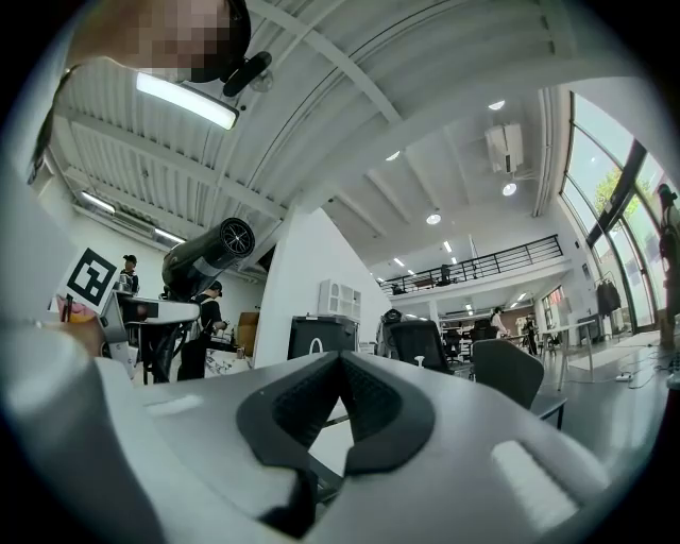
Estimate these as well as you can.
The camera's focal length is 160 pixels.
distance from camera to the dryer - 0.15 m
point (214, 179) z-depth - 1.59 m
point (424, 298) camera distance - 5.75 m
